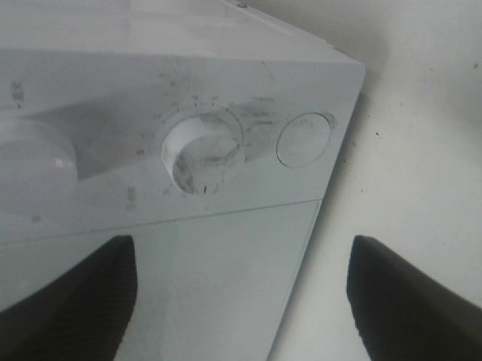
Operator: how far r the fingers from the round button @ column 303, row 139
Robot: I estimate 109 mm.
